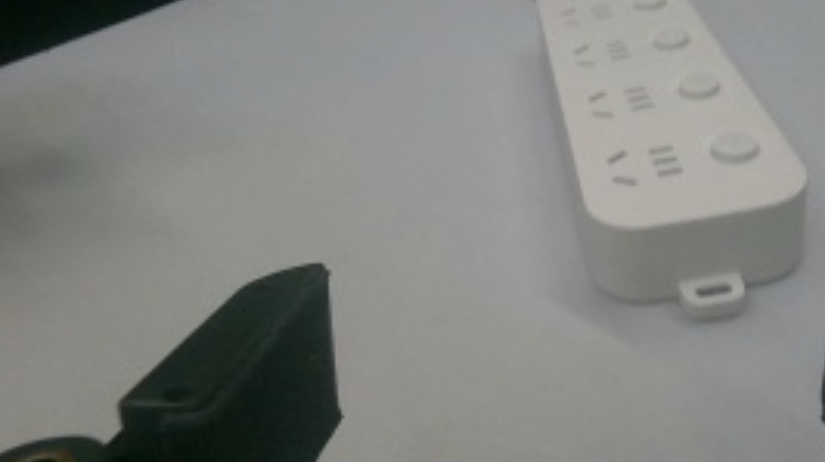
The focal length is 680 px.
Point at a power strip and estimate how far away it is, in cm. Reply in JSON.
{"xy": [690, 172], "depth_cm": 20.5}
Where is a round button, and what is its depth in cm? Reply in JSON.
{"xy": [736, 147], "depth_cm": 20.7}
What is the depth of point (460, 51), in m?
0.374
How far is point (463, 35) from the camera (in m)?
0.388
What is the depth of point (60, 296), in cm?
26.5
